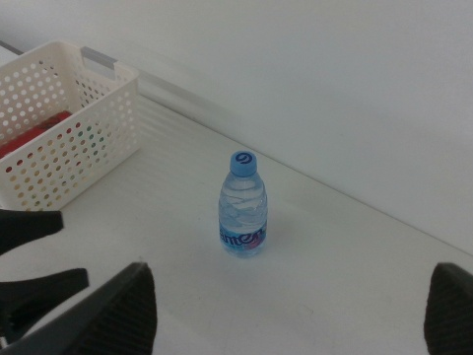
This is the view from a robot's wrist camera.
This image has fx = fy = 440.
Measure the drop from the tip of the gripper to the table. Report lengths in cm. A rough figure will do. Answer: about 41cm
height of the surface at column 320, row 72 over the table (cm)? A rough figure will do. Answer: about 20cm
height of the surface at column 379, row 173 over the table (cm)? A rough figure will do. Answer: about 8cm
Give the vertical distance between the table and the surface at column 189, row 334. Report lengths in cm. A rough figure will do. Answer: about 0cm
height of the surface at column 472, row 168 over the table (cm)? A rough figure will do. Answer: about 15cm
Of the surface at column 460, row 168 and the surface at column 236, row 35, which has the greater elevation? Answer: the surface at column 236, row 35
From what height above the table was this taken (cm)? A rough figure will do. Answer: about 52cm
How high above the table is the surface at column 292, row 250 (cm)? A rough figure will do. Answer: about 0cm
